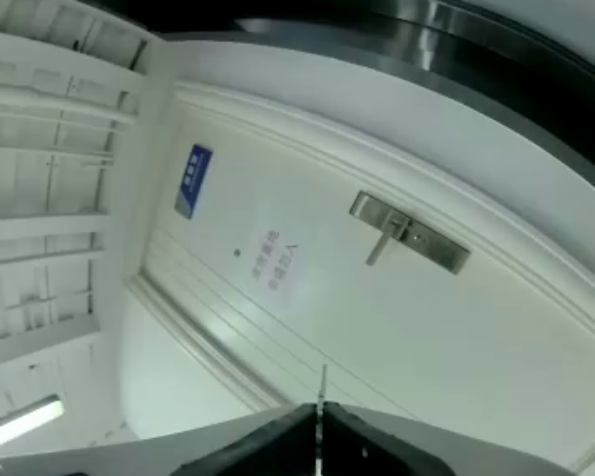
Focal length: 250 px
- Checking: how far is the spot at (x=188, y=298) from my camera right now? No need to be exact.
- roughly 104 cm
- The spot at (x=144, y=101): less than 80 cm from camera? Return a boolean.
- false
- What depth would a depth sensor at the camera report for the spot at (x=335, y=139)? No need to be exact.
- roughly 68 cm
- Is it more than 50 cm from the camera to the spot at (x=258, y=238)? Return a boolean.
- true
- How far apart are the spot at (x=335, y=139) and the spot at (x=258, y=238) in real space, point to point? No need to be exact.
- roughly 40 cm
